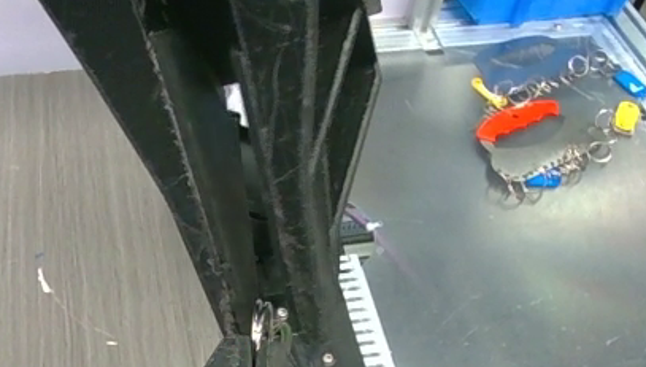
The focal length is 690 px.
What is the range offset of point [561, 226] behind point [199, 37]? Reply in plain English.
Point [561, 226] sits deeper in the scene than point [199, 37], by 52.6 cm.
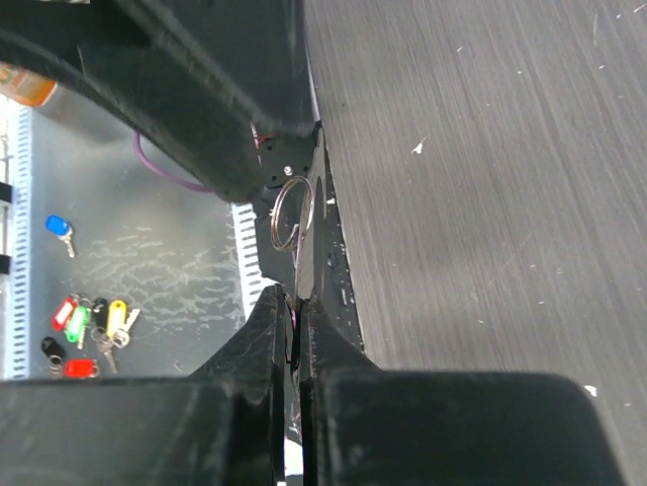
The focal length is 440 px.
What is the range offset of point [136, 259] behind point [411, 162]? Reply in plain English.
Point [136, 259] sits deeper in the scene than point [411, 162], by 8.0 cm.
